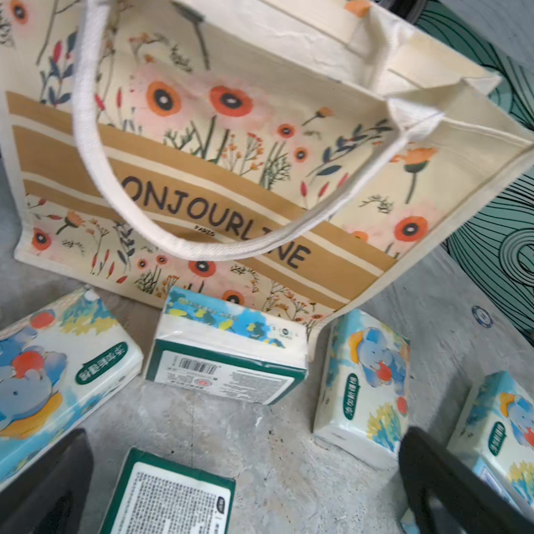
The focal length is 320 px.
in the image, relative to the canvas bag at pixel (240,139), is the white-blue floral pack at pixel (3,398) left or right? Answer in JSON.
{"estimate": "left"}
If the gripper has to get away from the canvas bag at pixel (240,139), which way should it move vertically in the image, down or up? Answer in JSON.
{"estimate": "down"}
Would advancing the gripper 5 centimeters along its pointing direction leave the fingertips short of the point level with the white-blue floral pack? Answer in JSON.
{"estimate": true}
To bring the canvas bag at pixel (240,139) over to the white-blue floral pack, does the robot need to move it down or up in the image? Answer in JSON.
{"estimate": "down"}
